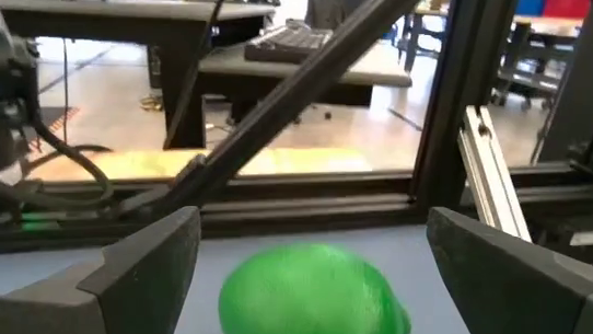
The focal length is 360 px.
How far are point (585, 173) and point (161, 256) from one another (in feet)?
1.427

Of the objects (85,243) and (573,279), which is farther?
(85,243)

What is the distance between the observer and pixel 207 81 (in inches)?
23.90

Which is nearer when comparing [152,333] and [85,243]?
[152,333]

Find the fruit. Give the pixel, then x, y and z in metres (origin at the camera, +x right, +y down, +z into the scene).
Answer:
[315, 300], at (0.007, 0.052, 0.138)

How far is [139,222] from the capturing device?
0.824ft

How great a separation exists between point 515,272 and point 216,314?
16.6 centimetres

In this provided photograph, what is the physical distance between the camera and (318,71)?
24.2cm

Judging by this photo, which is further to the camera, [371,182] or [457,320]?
[371,182]

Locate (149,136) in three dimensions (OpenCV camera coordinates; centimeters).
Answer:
(-97.2, -20.2, 228.4)

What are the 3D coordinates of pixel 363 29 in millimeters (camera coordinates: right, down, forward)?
(43, -89, 229)

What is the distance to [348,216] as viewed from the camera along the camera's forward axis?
0.940 feet

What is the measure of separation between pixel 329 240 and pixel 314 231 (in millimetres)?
14

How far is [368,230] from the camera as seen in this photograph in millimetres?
288

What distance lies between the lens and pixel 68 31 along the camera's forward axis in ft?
1.833

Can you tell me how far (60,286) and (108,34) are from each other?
2.016ft

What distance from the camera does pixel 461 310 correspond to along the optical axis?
0.094 meters

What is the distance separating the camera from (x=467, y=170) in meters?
0.255
